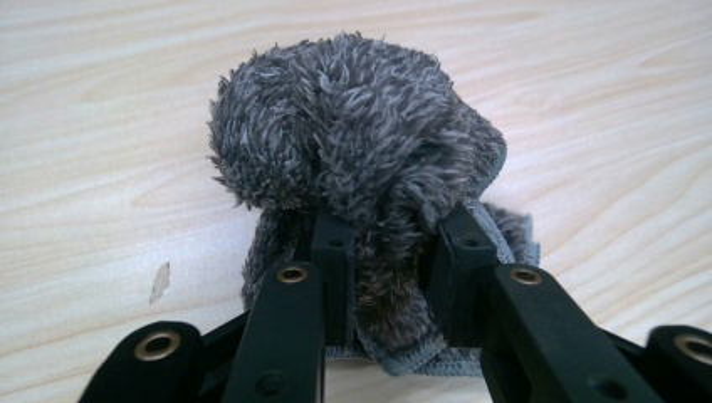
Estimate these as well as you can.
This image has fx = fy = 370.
Please determine how far apart pixel (286, 180) and pixel (79, 101) are. (Unit: inches) Answer: approximately 6.4 inches
Please tell me the depth of pixel (135, 281) as seen from the camera. (Unit: inches) Answer: approximately 5.7 inches
depth of pixel (576, 69)
(Unit: inches) Answer: approximately 8.2 inches
Next: pixel (286, 180) or pixel (10, 289), which is closer to the camera? Answer: pixel (286, 180)
